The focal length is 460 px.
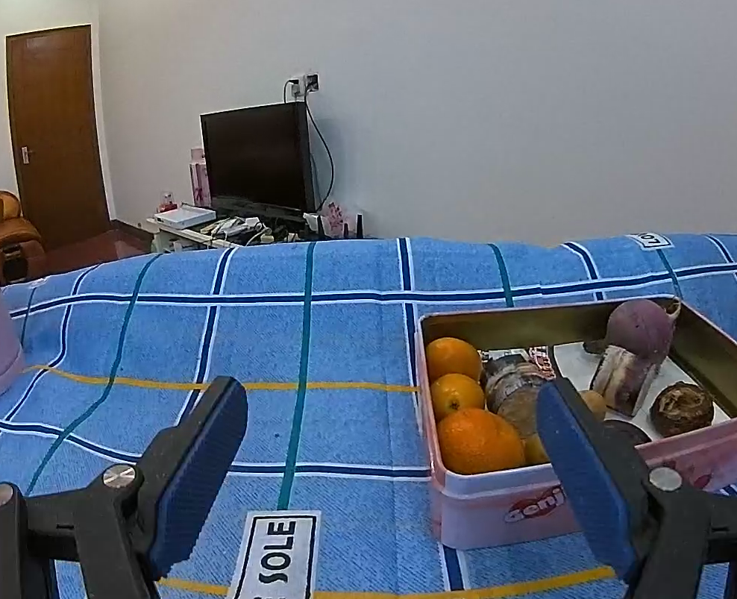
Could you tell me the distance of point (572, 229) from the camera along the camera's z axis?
4.107 ft

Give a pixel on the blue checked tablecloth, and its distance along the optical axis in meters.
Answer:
(310, 345), 0.338 meters

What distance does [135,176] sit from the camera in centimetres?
339.0

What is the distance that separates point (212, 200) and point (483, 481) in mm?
2344

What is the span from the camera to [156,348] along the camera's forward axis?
0.338 metres

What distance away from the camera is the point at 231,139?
1.981 meters

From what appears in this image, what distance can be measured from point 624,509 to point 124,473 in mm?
91

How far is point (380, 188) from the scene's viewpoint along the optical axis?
169.2 centimetres

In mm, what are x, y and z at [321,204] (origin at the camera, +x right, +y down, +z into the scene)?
(-197, -389, 1864)

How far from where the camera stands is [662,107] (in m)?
0.941

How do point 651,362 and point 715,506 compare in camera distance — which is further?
point 651,362

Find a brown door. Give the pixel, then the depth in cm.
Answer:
(53, 136), 337.8 cm

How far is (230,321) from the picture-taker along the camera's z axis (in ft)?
1.151

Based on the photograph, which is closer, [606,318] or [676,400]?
[676,400]

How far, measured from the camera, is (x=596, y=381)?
249 millimetres

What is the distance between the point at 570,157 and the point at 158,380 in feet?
4.006

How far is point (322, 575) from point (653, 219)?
124.7 cm

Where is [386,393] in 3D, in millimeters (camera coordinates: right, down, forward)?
(12, 62, 300)

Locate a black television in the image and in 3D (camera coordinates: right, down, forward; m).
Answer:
(258, 158), at (-0.486, -0.608, 1.900)

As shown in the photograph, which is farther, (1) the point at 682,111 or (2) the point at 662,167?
(2) the point at 662,167
